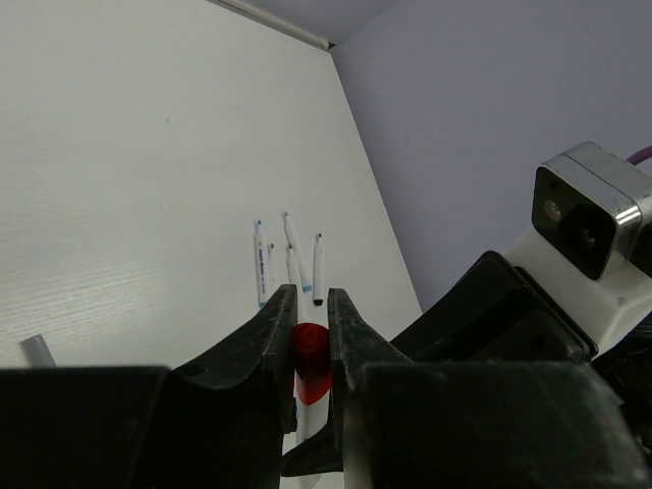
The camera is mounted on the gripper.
Input: How far does the spot at (x=386, y=241) sit from the spot at (x=265, y=471) in inches? Leave out the unit.
Output: 27.8
Input: How far does the spot at (x=499, y=263) sit from the spot at (x=354, y=258) in inches? Leave out the unit.
Output: 19.0
Input: How far does the spot at (x=247, y=325) sit from the spot at (x=170, y=358) in inches? Leave out the unit.
Output: 11.7
Input: Depth reading at the spot at (x=354, y=258) in inches? Leave out the unit.
Output: 26.0
Input: Quick sanity check: the spot at (x=247, y=325) more than 2 inches out from the camera? Reply YES or NO.
Output: YES.
Input: the depth at the spot at (x=386, y=241) in inches? Leave out the unit.
Output: 30.2
Input: distance camera the spot at (x=265, y=471)
Answer in inches. Leave out the unit.
Output: 3.0
